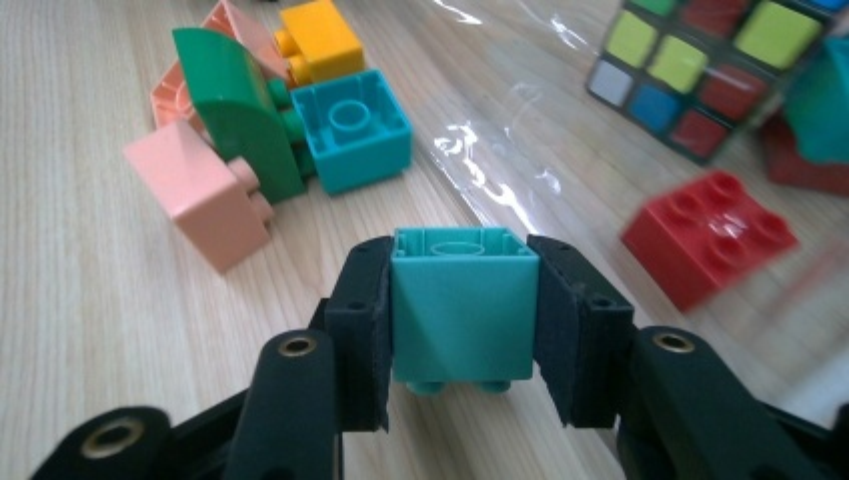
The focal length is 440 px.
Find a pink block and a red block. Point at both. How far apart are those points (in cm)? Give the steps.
Pink block: pixel (203, 195), depth ≈ 11.1 cm
Red block: pixel (711, 239), depth ≈ 11.9 cm
Offset across the image ≈ 13.6 cm
Depth offset = 11.9 - 11.1 = 0.8 cm
Straight-line distance = √(offset across the image² + depth offset²) = √(13.6² + 0.8²) = 13.6 cm
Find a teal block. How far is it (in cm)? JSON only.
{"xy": [461, 301], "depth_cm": 8.3}
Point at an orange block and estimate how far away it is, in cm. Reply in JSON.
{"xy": [323, 37], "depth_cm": 14.4}
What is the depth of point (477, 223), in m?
0.146
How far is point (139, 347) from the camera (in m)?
0.124
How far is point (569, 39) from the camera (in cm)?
19.4
